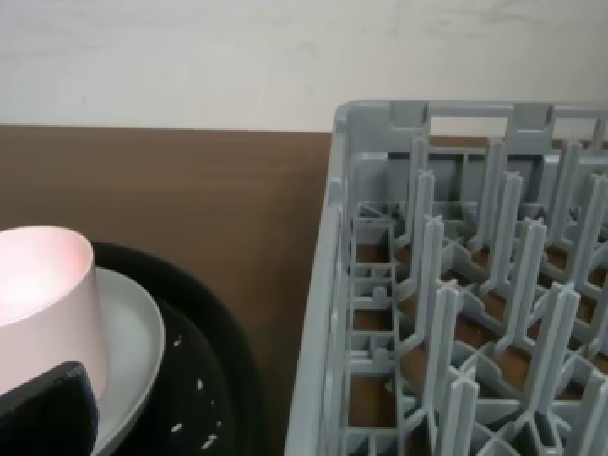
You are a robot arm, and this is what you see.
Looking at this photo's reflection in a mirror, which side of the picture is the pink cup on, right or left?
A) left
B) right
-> B) right
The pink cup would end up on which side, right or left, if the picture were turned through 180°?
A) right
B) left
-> A) right
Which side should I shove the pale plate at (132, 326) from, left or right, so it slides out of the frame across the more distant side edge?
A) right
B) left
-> B) left
